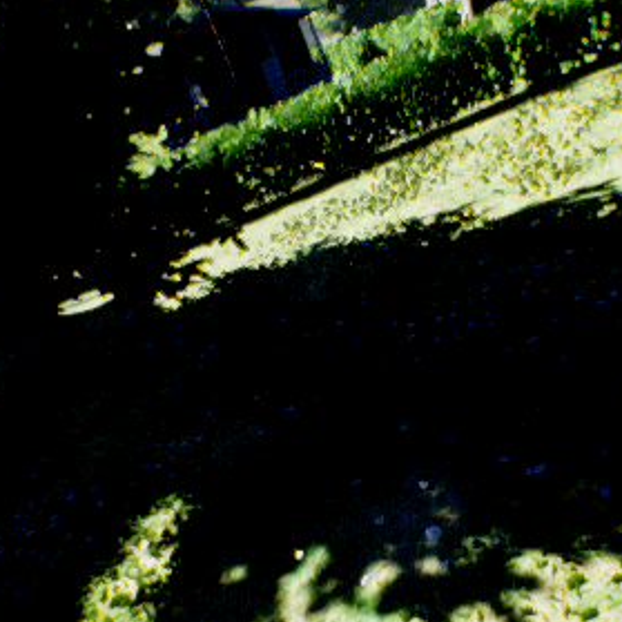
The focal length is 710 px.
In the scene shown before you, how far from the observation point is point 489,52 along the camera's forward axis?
19040mm

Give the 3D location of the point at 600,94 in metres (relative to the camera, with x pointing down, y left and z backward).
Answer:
(-4.50, -6.14, -15.04)

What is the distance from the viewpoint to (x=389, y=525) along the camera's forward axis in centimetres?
493

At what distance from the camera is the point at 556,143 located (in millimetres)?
12566

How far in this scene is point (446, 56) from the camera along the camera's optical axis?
1804 cm

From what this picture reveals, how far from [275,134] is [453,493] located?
14266 mm

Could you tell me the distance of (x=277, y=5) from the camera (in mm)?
47883

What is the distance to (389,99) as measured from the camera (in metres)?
18.1

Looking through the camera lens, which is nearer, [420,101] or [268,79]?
[420,101]

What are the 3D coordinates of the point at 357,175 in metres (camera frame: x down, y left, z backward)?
(-3.24, -1.21, -17.63)

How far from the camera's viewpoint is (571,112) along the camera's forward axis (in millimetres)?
14406

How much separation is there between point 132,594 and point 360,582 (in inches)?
76.8

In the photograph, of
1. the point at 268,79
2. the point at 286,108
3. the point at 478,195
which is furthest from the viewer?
the point at 268,79

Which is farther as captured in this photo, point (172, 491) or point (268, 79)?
point (268, 79)

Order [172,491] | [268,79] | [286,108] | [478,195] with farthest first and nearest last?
[268,79]
[286,108]
[478,195]
[172,491]

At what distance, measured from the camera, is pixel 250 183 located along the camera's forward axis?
1815cm

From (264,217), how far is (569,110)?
7.22m

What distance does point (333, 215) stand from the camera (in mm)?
14688

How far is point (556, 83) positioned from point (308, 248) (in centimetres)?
943

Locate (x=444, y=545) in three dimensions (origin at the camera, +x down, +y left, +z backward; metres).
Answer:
(1.54, -0.89, -4.51)

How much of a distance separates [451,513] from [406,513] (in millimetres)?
351

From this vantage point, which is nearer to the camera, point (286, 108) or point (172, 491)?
point (172, 491)

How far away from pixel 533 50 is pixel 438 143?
4.09 m
